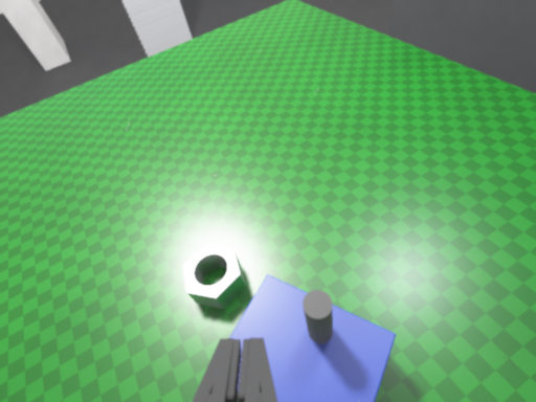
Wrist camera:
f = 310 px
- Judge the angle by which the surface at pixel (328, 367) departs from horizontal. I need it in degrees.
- 0°
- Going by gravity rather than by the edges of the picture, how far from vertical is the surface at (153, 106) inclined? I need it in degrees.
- 90°
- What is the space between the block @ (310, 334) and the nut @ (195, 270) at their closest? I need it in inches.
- 0.8 inches
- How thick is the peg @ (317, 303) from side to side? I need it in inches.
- 0.4 inches
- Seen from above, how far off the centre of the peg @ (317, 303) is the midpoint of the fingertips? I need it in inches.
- 1.2 inches
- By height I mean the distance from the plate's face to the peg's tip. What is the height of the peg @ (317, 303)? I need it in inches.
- 1.3 inches
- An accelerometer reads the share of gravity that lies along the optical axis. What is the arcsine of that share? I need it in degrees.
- 50°
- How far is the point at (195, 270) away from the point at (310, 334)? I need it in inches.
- 3.3 inches
